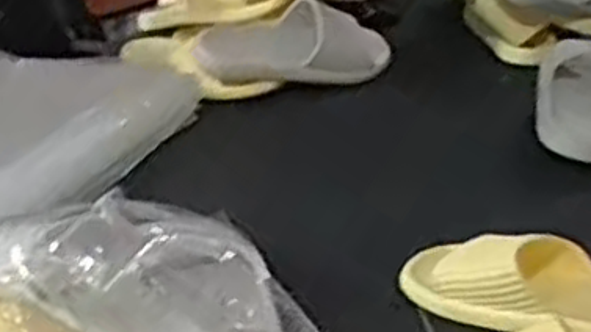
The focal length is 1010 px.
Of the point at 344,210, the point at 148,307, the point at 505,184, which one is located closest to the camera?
the point at 148,307

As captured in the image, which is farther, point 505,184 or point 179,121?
point 179,121

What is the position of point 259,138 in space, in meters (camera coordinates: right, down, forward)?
(-0.043, -0.033, 1.219)

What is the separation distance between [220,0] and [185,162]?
1.035 ft

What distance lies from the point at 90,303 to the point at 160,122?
61.9 cm

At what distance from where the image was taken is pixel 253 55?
128.4 centimetres

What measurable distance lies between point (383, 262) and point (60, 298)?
1.925 ft

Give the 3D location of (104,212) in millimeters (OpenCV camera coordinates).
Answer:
(-142, 35, 769)

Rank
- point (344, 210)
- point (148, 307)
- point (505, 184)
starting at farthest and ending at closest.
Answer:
1. point (344, 210)
2. point (505, 184)
3. point (148, 307)

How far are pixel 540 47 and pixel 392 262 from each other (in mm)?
387

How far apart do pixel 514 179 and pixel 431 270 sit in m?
0.27

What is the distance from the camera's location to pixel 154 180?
1260 mm

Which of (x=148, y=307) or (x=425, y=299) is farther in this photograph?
(x=425, y=299)

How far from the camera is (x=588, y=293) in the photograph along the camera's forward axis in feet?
2.50

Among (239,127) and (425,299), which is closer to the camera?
(425,299)

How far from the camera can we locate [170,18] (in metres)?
1.48

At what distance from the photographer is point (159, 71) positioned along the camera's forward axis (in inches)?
50.18

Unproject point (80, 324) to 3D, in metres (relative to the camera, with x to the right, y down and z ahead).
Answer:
(-0.135, 0.101, 0.649)

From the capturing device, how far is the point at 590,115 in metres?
1.12

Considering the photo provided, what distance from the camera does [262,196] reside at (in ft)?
3.97

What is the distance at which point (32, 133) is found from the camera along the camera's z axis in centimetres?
124.8

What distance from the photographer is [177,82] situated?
4.169 ft

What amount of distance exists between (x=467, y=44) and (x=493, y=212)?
0.48m
